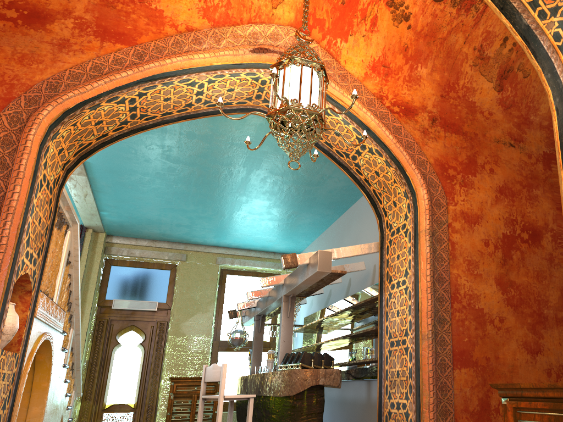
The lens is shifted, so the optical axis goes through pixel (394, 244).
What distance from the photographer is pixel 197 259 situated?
11524 millimetres

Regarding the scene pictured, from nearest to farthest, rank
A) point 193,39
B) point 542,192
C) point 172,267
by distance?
1. point 193,39
2. point 542,192
3. point 172,267

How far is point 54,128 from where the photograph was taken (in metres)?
4.04

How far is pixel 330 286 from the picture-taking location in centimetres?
981

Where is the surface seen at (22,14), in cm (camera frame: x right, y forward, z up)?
(-322, 401, 198)

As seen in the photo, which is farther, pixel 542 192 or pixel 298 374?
pixel 542 192

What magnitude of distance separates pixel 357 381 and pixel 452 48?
5.32 meters

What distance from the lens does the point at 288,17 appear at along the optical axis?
4937 mm

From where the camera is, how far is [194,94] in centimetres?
510

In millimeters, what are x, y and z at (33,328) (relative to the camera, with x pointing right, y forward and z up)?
(-3464, 4517, -814)

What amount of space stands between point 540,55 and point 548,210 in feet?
9.87

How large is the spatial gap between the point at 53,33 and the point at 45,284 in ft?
8.52

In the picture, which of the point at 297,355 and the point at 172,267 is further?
the point at 172,267

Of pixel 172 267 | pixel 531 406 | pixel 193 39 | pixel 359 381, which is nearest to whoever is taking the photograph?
pixel 531 406

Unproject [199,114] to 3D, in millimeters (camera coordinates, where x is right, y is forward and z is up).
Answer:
(-2338, 5548, 1541)

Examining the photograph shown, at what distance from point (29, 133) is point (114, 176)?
4.42 m

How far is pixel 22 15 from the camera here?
4010 mm

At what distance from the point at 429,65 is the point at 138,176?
525cm

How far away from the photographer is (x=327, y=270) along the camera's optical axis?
556 centimetres

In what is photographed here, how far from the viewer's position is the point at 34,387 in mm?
5338

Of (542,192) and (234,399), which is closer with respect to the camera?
(234,399)

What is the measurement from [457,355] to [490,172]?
2.35m

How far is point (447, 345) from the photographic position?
16.4 ft
